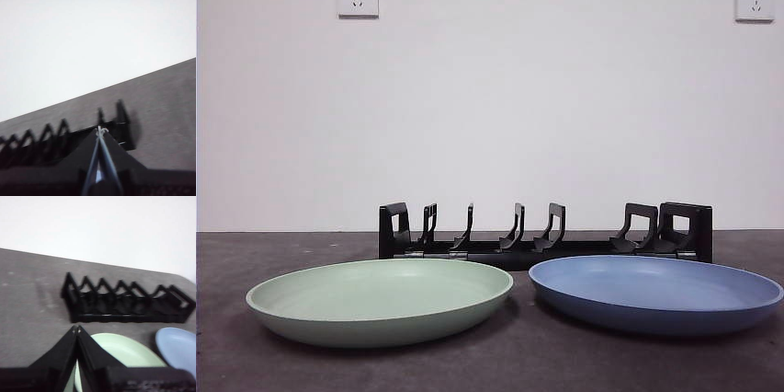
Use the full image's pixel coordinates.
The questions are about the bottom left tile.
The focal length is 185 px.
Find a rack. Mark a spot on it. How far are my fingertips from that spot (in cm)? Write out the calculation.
Where the fingertips would meet: at (76, 331), depth ≈ 13.3 cm
Rack: at (126, 302), depth ≈ 54.8 cm
Forward = object depth − fingertip depth = 54.8 − 13.3 = 41.5 cm
Right of the fingertips ≈ 14.7 cm
Down from the fingertips ≈ -0.3 cm
Total distance = √(forward² + right² + down²) = √(41.5² + 14.7² + (-0.3)²) = 44.0 cm
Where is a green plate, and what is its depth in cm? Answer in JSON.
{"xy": [123, 353], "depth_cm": 38.7}
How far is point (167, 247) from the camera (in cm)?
92.3
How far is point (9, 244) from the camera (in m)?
0.70
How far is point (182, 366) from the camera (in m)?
0.41
